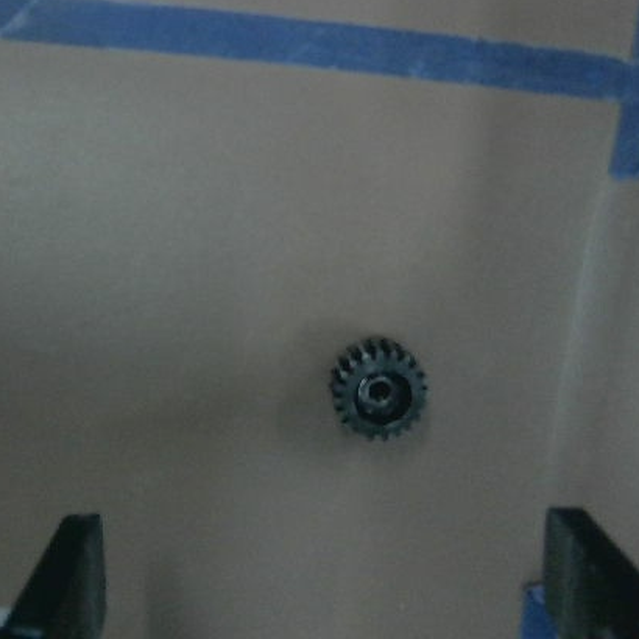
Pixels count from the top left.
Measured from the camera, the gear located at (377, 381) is 16.8 centimetres away.
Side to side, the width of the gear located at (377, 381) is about 2.3 centimetres.
